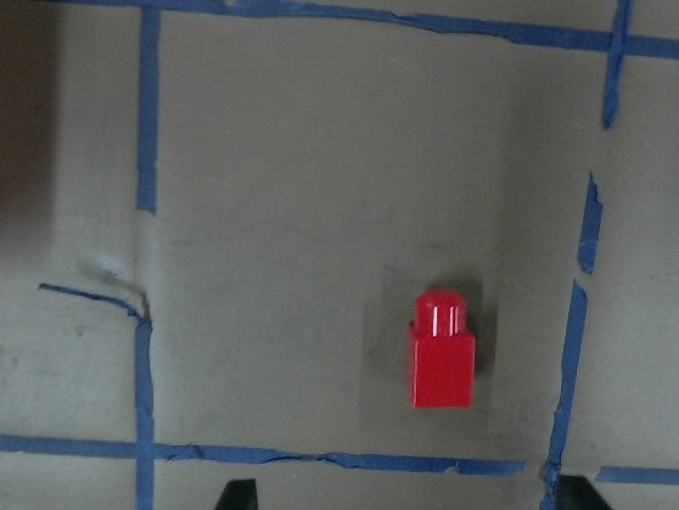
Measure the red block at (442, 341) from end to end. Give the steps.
True size ≈ 5.9 cm
Opposite edges: (442, 290), (442, 405)
Size in the image = 405 - 290 = 115 px
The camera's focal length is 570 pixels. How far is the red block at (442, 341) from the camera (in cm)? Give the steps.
Distance from the camera = focal length · true size / size in the image = 570 · 5.9 / 115 = 29.2 cm
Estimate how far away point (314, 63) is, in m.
0.29
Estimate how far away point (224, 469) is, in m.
0.33
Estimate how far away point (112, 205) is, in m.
0.30
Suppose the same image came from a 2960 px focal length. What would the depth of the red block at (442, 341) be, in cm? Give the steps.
Distance from the camera = focal length · true size / size in the image = 2960 · 5.9 / 115 = 151.9 cm
